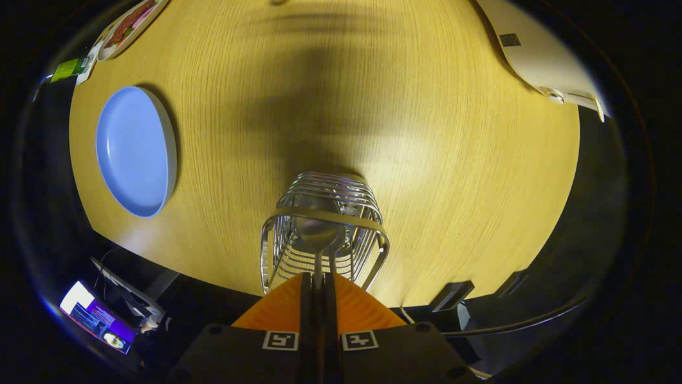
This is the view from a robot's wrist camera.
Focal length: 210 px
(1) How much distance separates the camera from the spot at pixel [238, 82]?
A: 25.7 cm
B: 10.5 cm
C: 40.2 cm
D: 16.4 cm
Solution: D
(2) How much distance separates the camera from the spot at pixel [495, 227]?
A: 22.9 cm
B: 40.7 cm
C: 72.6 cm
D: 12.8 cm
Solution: A
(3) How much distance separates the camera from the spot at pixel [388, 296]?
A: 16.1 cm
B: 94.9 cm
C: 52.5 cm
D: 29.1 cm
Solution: D
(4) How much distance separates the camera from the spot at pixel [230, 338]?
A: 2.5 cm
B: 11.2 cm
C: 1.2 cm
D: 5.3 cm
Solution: D
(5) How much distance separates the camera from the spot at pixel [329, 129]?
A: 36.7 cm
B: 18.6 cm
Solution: B
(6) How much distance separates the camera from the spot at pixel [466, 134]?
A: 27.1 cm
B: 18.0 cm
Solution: B
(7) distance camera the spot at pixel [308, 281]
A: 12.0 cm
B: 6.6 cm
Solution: A
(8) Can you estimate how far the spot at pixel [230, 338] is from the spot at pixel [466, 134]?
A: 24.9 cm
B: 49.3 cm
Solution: A
